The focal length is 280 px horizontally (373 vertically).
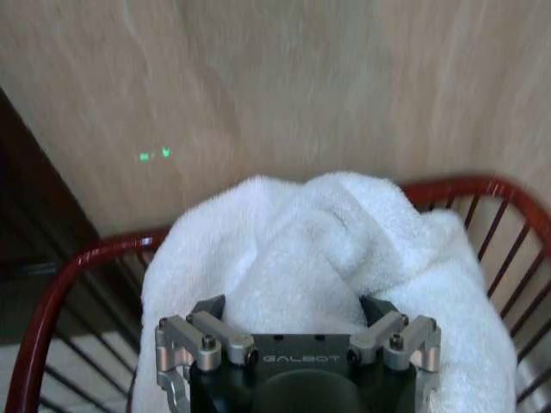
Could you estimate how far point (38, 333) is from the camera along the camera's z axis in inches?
8.84
